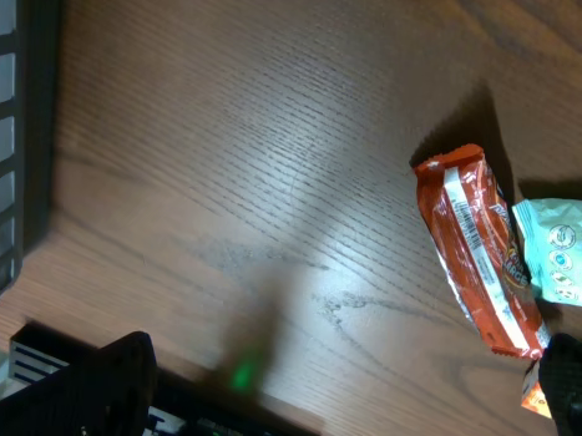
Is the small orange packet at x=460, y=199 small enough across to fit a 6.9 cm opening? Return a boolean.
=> true
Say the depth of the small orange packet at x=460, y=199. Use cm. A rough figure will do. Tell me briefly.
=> Its depth is about 23 cm.
